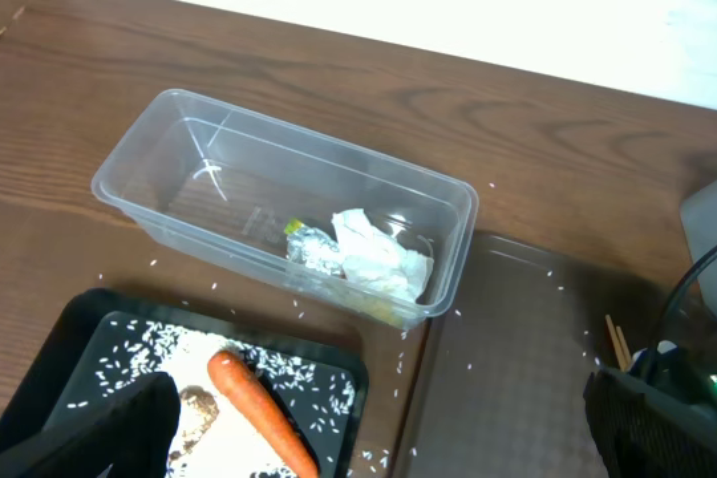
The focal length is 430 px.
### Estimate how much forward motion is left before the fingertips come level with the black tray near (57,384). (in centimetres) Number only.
20.4

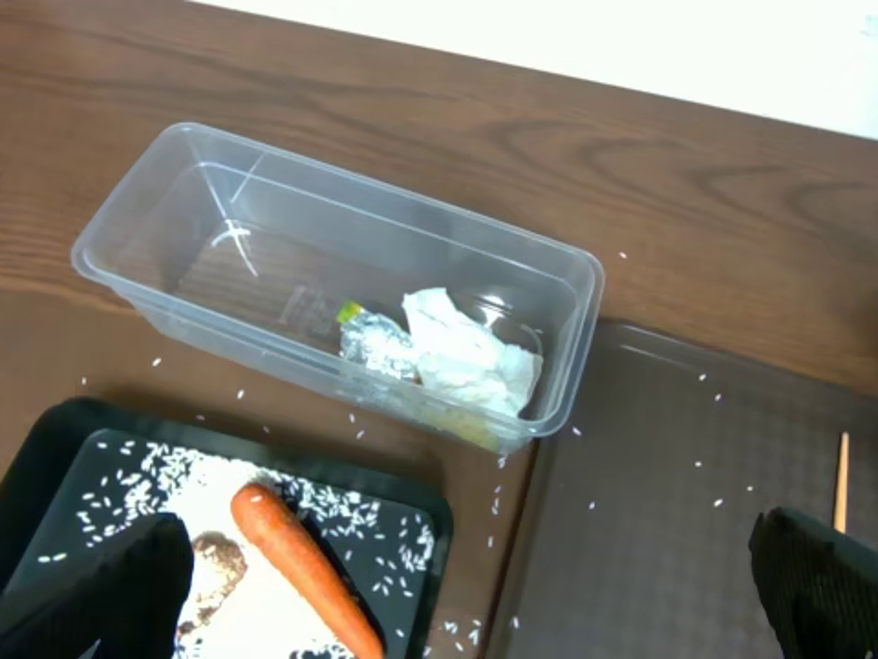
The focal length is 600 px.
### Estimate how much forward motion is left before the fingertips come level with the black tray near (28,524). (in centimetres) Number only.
20.8

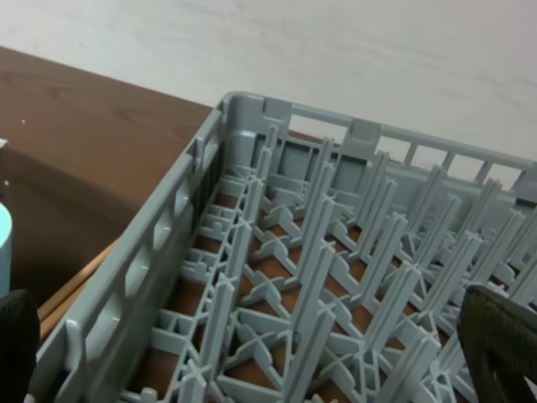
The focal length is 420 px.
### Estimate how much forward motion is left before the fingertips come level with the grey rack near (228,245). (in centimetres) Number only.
22.2

